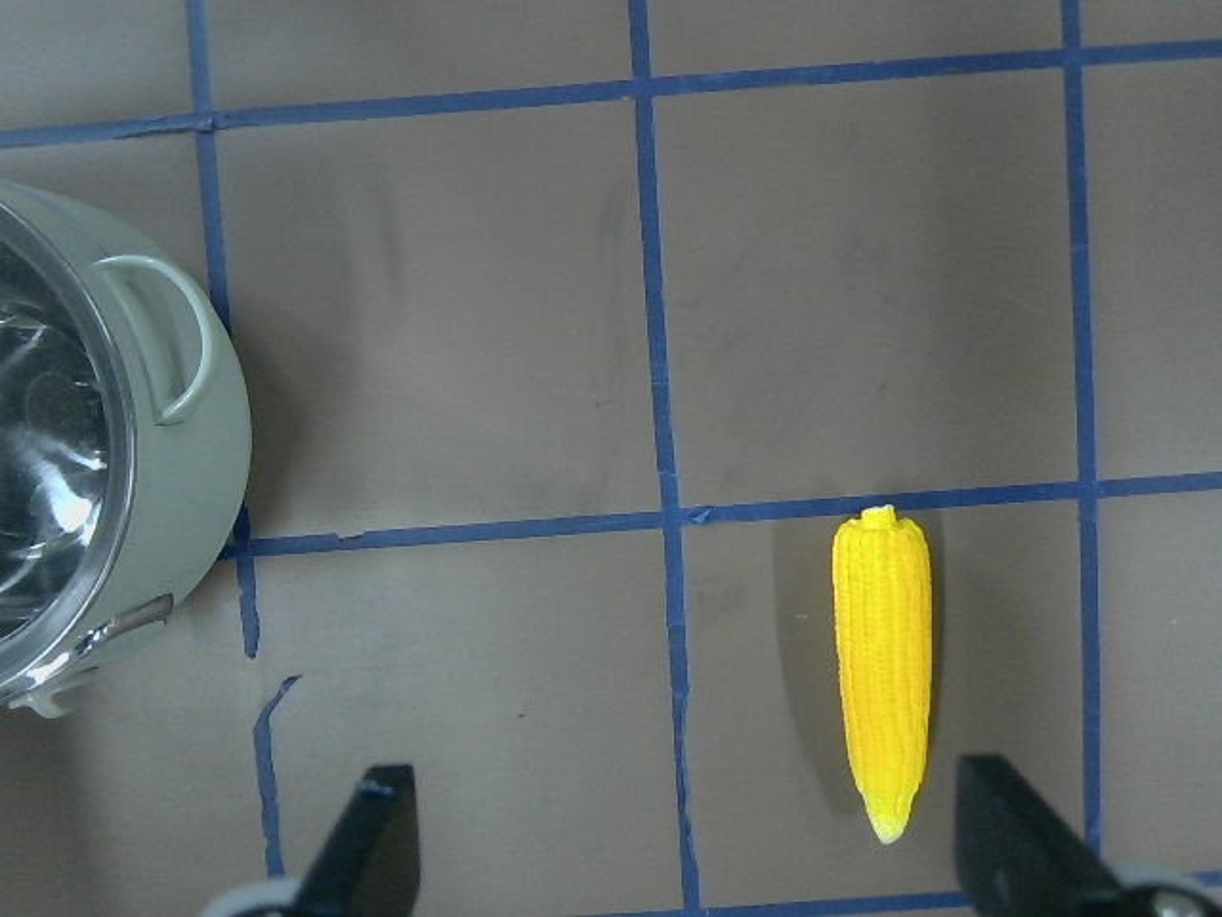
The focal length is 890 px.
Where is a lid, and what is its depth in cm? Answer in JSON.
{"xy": [62, 405], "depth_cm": 45.9}
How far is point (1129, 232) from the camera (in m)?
0.487
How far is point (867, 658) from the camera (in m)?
0.468
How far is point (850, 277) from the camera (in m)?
0.490
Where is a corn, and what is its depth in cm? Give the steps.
Location: (881, 553)
Endpoints: (882, 507), (882, 841)
Size in the image = 841 - 507 = 334 px
Physical size: about 18.7 cm
Distance = focal length * physical size / size in the image = 890 * 18.7 / 334 = 49.8 cm
